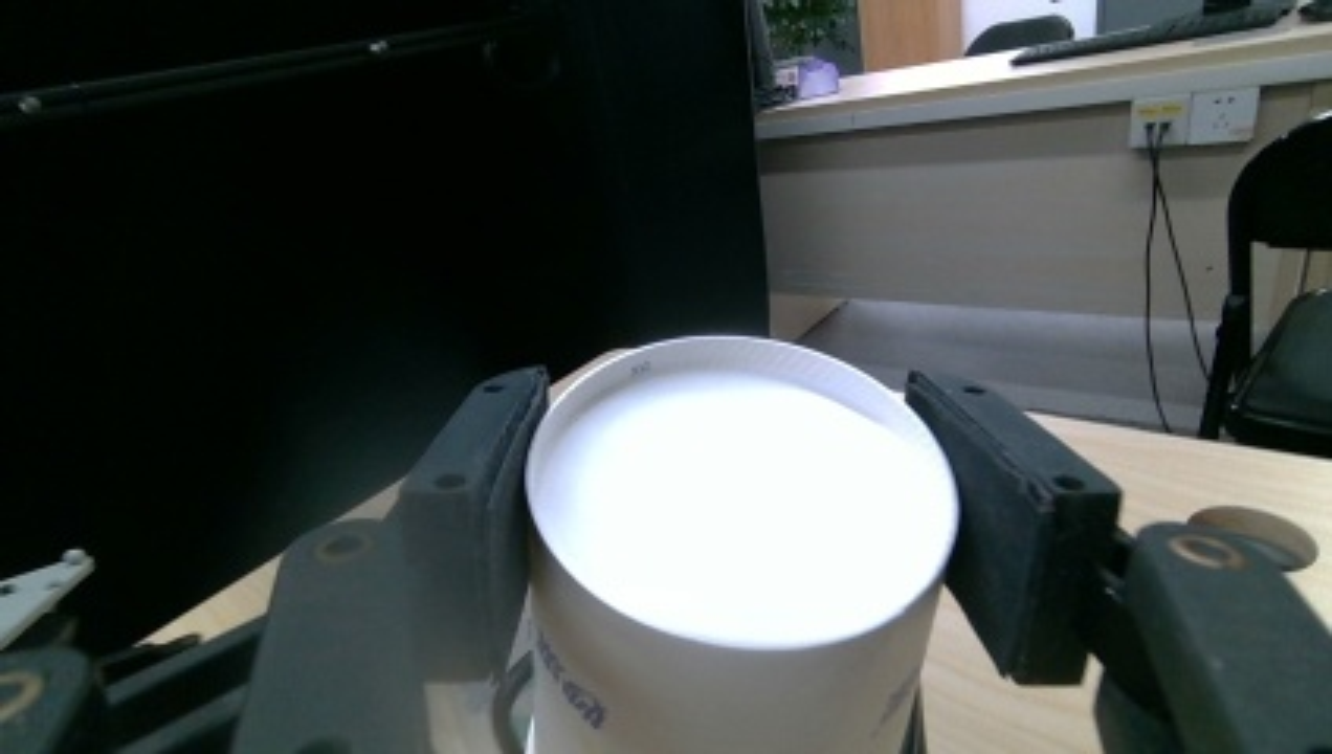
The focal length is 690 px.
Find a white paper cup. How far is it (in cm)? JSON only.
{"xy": [742, 494], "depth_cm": 8.3}
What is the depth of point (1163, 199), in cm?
121.8
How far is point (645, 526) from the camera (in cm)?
7.9
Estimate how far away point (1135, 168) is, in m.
1.222
